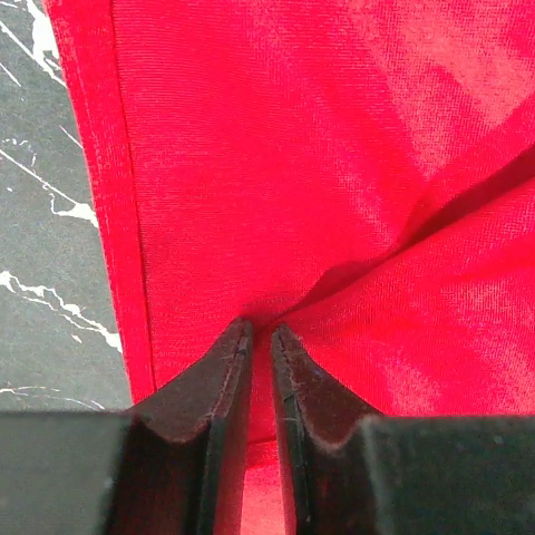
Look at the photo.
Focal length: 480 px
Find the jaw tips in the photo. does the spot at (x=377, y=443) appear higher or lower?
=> The spot at (x=377, y=443) is lower in the photo.
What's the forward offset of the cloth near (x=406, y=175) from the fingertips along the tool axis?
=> I'd say 1.3 centimeters.
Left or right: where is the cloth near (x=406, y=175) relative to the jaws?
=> From what I can see, right.
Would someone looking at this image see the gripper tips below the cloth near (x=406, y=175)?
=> Yes.
